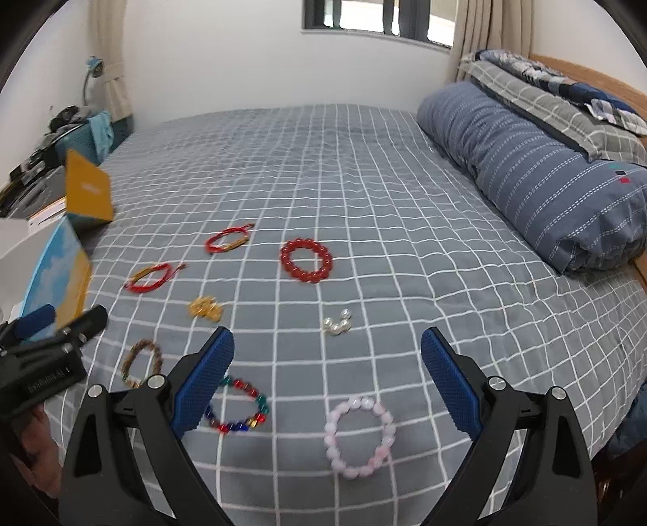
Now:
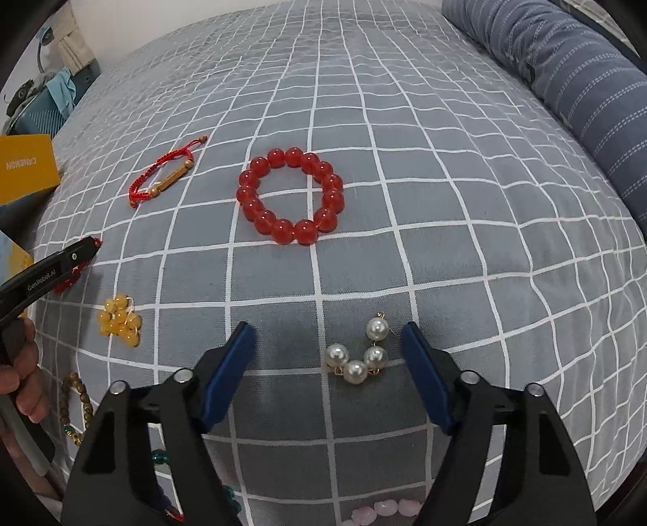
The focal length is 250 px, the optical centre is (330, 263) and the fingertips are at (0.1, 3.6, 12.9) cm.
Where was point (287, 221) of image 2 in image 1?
[305, 272]
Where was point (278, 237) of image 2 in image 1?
[301, 279]
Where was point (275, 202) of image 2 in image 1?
[299, 263]
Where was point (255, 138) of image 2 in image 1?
[285, 230]
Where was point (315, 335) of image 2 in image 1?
[318, 316]
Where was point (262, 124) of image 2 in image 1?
[288, 222]
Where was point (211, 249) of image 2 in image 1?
[267, 281]
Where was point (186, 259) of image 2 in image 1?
[252, 284]
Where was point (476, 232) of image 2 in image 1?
[397, 278]
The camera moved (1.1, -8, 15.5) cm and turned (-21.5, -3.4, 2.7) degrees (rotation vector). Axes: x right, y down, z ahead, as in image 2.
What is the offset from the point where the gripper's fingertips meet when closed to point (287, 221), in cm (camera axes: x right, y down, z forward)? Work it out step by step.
In image 1: (305, 272)
Lens distortion: small
With the camera's turn undone = (305, 272) rotated by (21.5, 3.4, -2.7) degrees = (317, 176)
Disparity in y = 176 − 221 = -45 px
Pixels from centre = 176 − 263 = -87 px
Depth = (focal length × move down − pixels from centre × move ahead) ÷ disparity = (250 × (-8) − (-87) × 15.5) ÷ (-45) = (-2000 − (-1348.5)) ÷ (-45) = -651.5 ÷ (-45) = 14.5 cm
Right of the camera = (x − centre x) × depth ÷ focal length = (287 − 330) × 14.5 ÷ 250 = -2.5 cm
Down from the camera = (y − centre y) × depth ÷ focal length = (221 − 263) × 14.5 ÷ 250 = -2.4 cm
Offset = (right, down, depth) − fingertips = (-2.5, -2.4, 14.5) − (0.1, 3.6, 12.9) = (-2.6, -6.0, 1.6) cm
Between the fingers? no
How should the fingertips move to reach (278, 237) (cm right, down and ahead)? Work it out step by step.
In image 1: (301, 279)
Lens distortion: small
With the camera's turn undone = (301, 279) rotated by (21.5, 3.4, -2.7) degrees = (314, 184)
Disparity in y = 184 − 237 = -53 px
Pixels from centre = 184 − 263 = -79 px
Depth = (focal length × move down − pixels from centre × move ahead) ÷ disparity = (250 × (-8) − (-79) × 15.5) ÷ (-53) = (-2000 − (-1224.5)) ÷ (-53) = -775.5 ÷ (-53) = 14.6 cm
Right of the camera = (x − centre x) × depth ÷ focal length = (278 − 330) × 14.6 ÷ 250 = -3.0 cm
Down from the camera = (y − centre y) × depth ÷ focal length = (237 − 263) × 14.6 ÷ 250 = -1.5 cm
Offset = (right, down, depth) − fingertips = (-3.0, -1.5, 14.6) − (0.1, 3.6, 12.9) = (-3.1, -5.1, 1.7) cm
Between the fingers? no
